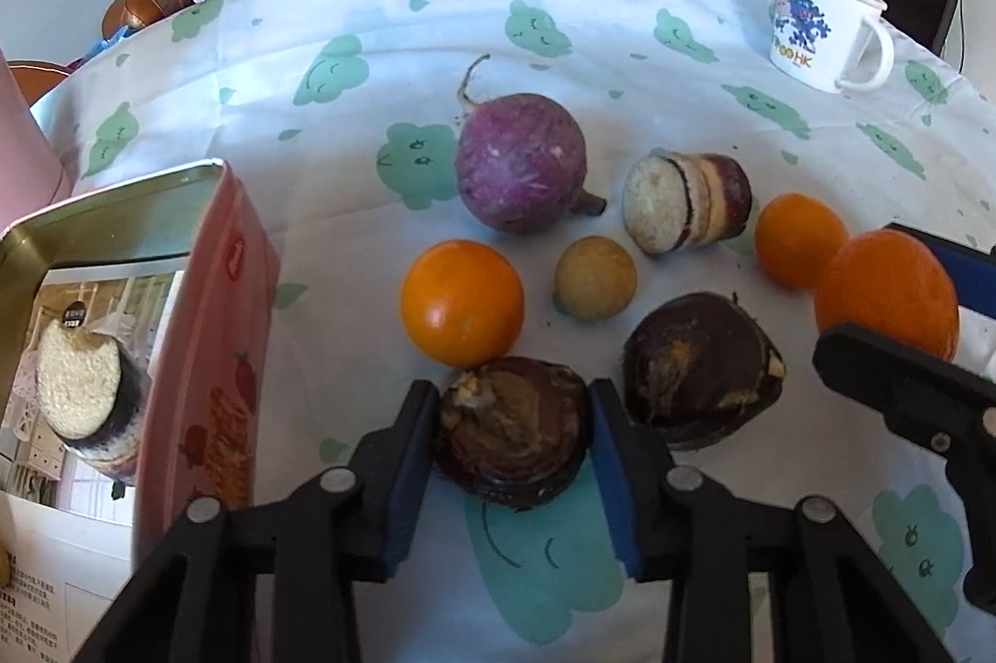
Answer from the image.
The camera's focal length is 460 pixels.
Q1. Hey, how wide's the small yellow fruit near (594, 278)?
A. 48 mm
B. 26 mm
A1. B. 26 mm

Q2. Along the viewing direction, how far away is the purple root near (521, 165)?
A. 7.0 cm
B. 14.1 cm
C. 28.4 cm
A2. B. 14.1 cm

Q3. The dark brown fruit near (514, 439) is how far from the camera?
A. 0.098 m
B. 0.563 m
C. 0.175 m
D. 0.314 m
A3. A. 0.098 m

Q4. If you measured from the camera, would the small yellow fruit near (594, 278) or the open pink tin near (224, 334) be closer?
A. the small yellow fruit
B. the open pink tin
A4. B. the open pink tin

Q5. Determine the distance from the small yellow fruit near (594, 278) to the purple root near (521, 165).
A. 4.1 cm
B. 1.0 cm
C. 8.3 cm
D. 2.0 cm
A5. A. 4.1 cm

